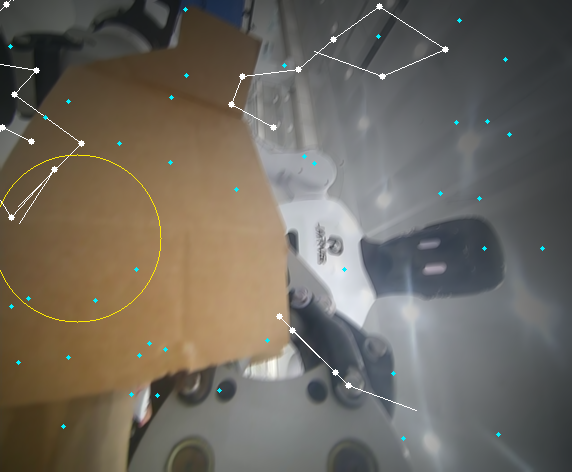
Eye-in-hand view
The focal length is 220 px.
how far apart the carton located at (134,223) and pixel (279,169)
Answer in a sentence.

From the carton located at (134,223) to pixel (279,169) it is 0.51 meters.

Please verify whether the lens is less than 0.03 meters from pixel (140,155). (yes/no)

no

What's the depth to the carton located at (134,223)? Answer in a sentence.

Measured from the camera, the carton located at (134,223) is 0.05 meters away.

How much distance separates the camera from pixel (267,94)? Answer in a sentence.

Measured from the camera, pixel (267,94) is 6.27 meters away.

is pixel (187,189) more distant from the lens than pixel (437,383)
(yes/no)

no

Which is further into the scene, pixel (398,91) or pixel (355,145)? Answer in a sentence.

Looking at pixel (398,91) and pixel (355,145), the one further back is pixel (355,145).

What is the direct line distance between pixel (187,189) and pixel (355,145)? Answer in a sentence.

Going straight from pixel (187,189) to pixel (355,145) covers 5.82 meters.

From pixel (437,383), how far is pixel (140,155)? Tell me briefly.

Straight-line distance, pixel (437,383) to pixel (140,155): 5.01 meters.

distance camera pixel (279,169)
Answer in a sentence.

Pixel (279,169) has a depth from the camera of 0.53 meters.

